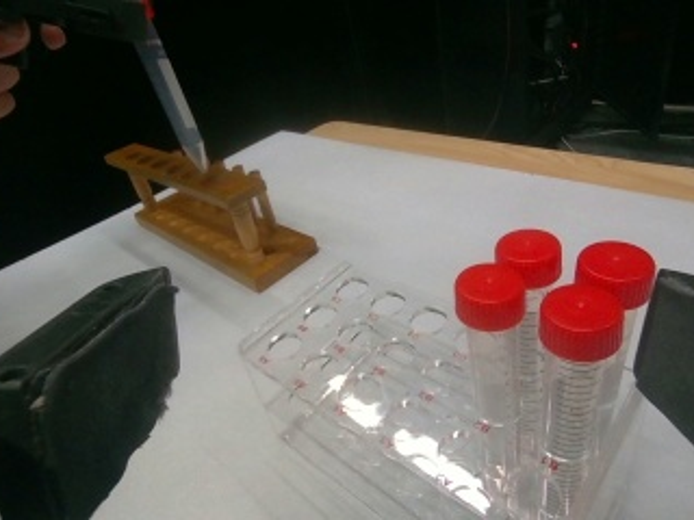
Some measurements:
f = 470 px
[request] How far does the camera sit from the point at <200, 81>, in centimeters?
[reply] 126.2 cm
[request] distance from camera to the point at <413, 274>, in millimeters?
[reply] 360 mm
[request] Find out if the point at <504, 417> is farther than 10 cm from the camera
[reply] yes
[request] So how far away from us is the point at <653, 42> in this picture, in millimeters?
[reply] 1408 mm
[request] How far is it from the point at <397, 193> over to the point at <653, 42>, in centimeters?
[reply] 142.3 cm
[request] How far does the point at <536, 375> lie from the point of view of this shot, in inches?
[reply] 7.0 in
